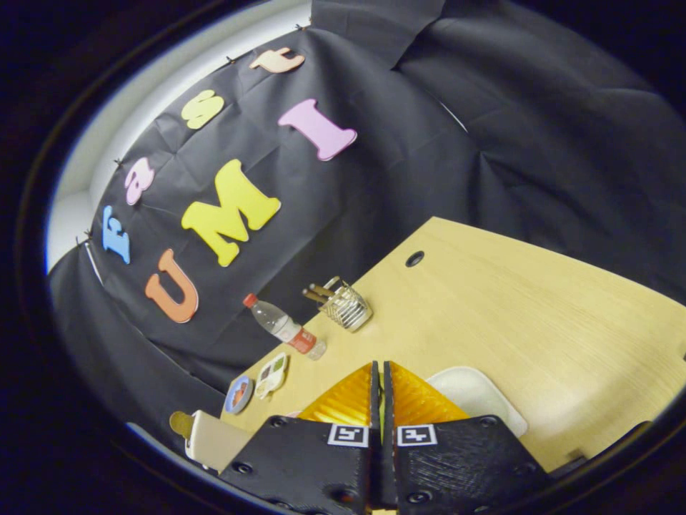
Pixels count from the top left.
Query: Report the depth value at the small oval dish at (271, 374). (in inches)
Result: 22.5 inches
Query: How far into the scene is the flat white tray at (481, 397), counting from the camera? (in inches)
Result: 6.6 inches
Query: Which is farther out, the surface at (276, 126) or the surface at (520, 328)?
Result: the surface at (276, 126)
Query: How far apart, point to point, are the small oval dish at (271, 374) and the flat white tray at (481, 397)? (in inches)
Result: 23.0 inches
Query: Depth to the pale wooden table at (534, 308), please. (in inches)
Result: 8.4 inches
Query: How far off is the surface at (520, 328) from the surface at (235, 297)? (in inches)
Result: 36.0 inches
Query: How far away from the viewer does the surface at (262, 306) sit? (in inches)
Result: 18.6 inches
